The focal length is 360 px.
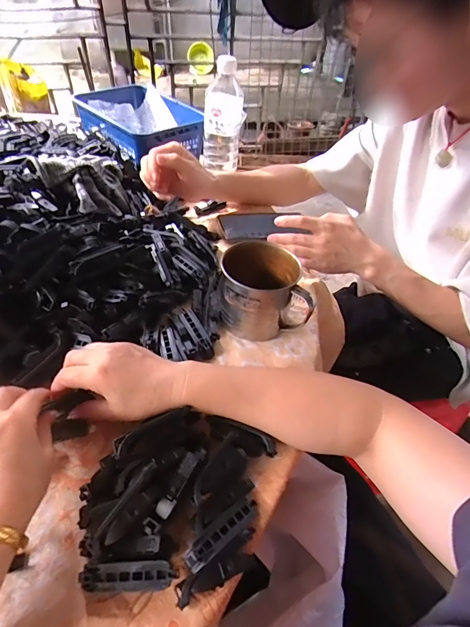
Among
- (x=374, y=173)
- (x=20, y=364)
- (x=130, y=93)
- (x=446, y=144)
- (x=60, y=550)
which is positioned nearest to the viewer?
(x=60, y=550)

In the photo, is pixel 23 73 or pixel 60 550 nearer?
pixel 60 550

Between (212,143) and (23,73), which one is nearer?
(212,143)

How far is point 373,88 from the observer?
507mm

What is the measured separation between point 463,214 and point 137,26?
8.397ft

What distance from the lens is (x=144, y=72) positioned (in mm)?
2419

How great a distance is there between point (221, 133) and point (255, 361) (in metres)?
0.40

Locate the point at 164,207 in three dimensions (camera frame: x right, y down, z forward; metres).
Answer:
(-0.119, -0.178, 0.603)

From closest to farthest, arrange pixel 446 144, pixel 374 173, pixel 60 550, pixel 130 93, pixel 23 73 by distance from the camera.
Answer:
pixel 60 550, pixel 446 144, pixel 374 173, pixel 130 93, pixel 23 73

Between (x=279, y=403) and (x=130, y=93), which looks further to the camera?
(x=130, y=93)

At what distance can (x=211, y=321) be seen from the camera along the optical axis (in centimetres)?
44.9

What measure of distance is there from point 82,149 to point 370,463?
2.131 feet

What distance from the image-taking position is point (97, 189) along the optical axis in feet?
1.77

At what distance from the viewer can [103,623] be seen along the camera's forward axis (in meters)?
0.26

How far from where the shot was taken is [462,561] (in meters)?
0.27

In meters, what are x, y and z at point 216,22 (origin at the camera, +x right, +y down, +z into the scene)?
(-0.079, -1.230, 1.519)

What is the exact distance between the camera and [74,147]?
0.63m

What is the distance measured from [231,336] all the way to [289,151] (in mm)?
1661

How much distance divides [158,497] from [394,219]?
573mm

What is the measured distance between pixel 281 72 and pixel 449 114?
4.623ft

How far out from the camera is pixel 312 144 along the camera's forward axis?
176.3cm

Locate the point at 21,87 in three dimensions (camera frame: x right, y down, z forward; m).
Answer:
(-0.905, -0.957, 1.520)

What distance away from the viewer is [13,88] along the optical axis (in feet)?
5.13
